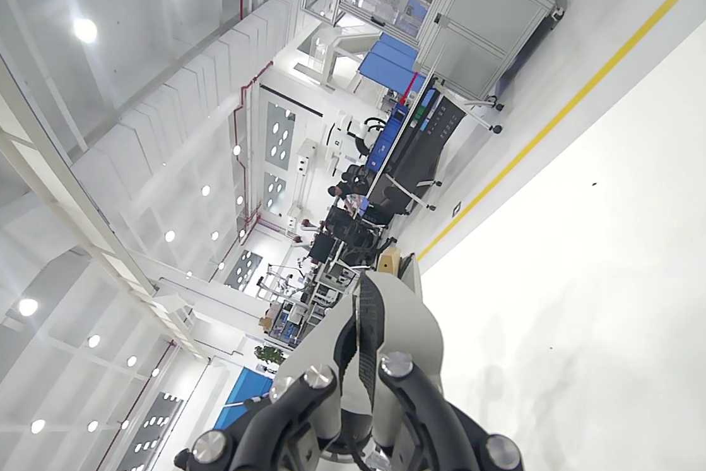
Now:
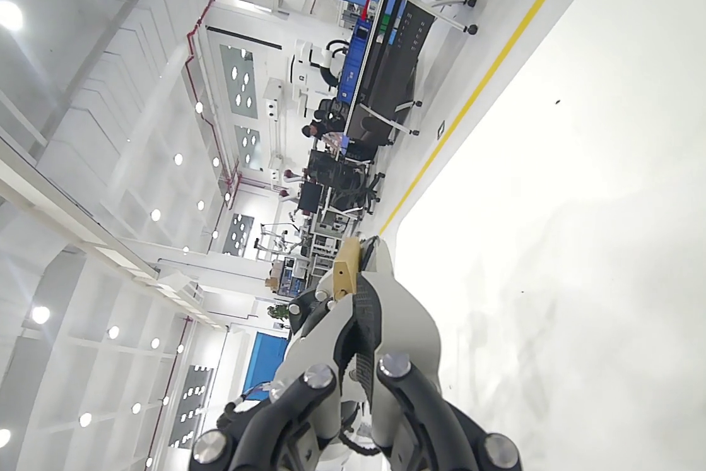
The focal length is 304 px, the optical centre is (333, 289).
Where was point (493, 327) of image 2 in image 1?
[508, 380]
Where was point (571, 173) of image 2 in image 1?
[596, 243]
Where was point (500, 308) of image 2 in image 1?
[516, 362]
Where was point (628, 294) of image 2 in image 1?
[651, 350]
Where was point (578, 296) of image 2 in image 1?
[601, 351]
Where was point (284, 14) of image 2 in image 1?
[331, 88]
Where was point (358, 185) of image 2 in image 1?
[370, 245]
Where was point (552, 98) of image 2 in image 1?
[580, 180]
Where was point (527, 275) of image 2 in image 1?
[548, 331]
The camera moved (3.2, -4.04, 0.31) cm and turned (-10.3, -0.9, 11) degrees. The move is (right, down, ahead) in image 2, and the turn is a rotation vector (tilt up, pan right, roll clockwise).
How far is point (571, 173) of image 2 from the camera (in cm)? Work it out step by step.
Match in image 1: (596, 243)
Lens distortion: too large to triangulate
Depth ≈ 26.3 cm
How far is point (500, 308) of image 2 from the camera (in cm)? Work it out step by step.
Match in image 1: (516, 362)
Lens distortion: small
Without the rotation = (516, 362) rotated by (10.3, 0.9, -11) degrees = (525, 271)
Disparity in y = 271 - 308 = -37 px
Pixels from centre = 271 - 289 = -18 px
Depth = (focal length · move down - pixels from centre · move ahead) / disparity = (304 · (-4.04) - (-18) · 0.31) / (-37) = (-1228.16 - (-5.58)) / (-37) = -1222.58 / (-37) = 33.0 cm
